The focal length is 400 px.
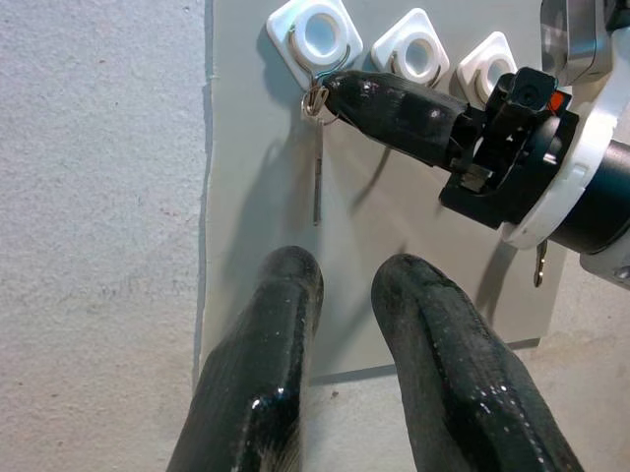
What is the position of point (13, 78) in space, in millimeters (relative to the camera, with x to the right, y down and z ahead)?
(-125, -65, 163)

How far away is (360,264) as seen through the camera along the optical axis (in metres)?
0.254

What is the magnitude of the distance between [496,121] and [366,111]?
5.5cm

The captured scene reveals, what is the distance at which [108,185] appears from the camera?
0.615 feet

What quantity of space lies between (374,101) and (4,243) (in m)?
0.175

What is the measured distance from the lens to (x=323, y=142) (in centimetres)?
22.4

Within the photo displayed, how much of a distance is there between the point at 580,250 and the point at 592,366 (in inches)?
13.26

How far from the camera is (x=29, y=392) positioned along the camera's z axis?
0.195 m

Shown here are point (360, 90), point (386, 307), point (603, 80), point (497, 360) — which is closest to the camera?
point (497, 360)

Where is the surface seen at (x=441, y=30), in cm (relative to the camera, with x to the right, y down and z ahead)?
(7.3, -12.3, 24.0)

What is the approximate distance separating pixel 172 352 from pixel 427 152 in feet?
0.549

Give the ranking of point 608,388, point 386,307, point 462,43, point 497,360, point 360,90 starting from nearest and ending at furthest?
point 497,360
point 386,307
point 360,90
point 462,43
point 608,388

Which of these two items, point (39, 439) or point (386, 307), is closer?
point (386, 307)

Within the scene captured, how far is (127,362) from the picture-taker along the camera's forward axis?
210mm

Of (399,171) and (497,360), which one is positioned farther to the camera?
(399,171)

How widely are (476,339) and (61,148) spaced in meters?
0.187

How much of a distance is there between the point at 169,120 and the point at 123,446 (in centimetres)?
17.8

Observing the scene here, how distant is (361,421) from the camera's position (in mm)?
292

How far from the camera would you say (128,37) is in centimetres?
17.6

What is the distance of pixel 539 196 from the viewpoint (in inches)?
6.03

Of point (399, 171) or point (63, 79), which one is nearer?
point (63, 79)

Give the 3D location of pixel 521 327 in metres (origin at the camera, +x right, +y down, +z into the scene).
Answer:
(0.174, 0.079, 0.345)

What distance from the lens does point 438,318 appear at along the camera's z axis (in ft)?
0.226
